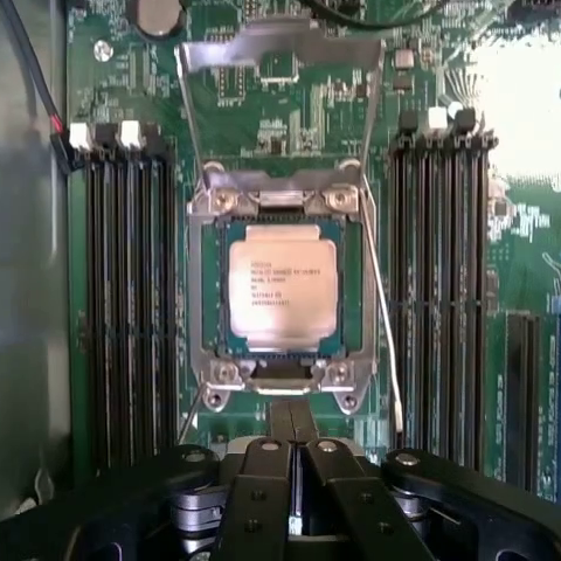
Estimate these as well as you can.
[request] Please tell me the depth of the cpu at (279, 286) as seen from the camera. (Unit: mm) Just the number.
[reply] 183
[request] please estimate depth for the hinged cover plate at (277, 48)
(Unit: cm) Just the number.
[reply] 13.1
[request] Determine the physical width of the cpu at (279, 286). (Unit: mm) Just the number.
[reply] 44
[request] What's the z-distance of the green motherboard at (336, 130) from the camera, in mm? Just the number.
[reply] 187
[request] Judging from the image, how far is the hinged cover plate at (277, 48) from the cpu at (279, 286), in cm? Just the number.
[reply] 8.6
